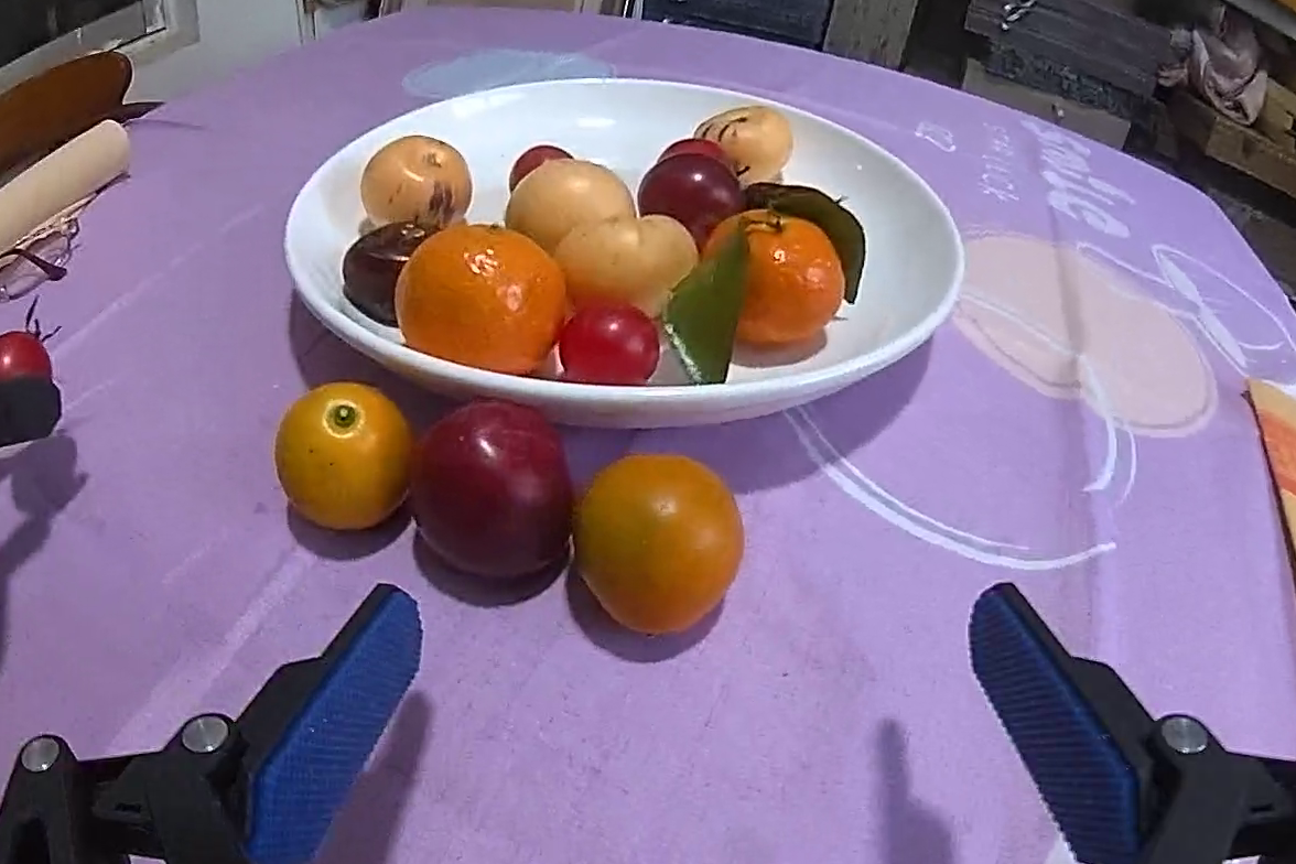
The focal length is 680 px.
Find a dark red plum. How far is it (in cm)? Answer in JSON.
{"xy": [492, 488], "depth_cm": 13.8}
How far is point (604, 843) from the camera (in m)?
0.11
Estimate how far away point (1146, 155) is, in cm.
108.4
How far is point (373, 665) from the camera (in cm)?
9.1
